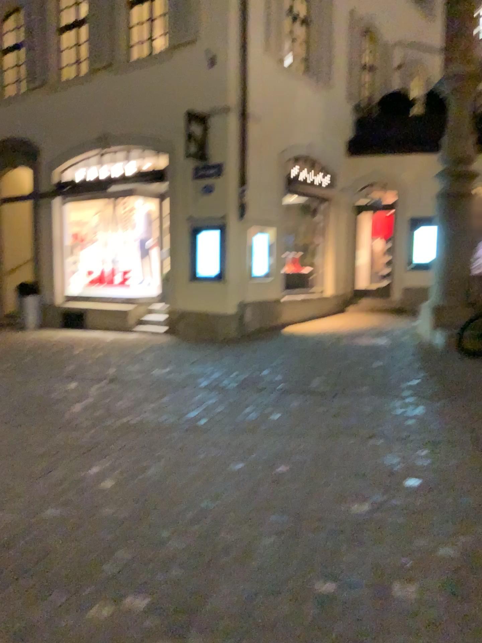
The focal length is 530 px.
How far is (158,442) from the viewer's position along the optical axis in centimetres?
410

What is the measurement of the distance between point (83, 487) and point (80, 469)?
1.03 feet

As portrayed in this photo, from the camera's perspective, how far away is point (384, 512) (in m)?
2.83

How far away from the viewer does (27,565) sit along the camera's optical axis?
2.34 meters

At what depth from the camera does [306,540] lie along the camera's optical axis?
2.55 meters

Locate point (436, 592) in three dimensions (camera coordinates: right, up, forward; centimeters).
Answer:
(79, -111, 213)

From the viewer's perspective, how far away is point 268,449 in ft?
12.8

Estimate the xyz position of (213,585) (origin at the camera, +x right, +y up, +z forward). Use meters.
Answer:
(-0.11, -1.10, 2.18)

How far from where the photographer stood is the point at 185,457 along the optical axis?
12.3 feet

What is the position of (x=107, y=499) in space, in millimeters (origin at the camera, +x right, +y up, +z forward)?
(-741, -1040, 2998)

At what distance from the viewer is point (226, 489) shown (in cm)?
314

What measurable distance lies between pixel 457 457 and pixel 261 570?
1.97m

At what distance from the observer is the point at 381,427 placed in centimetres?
442

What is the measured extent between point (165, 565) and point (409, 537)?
1165 millimetres

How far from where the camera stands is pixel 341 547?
247cm
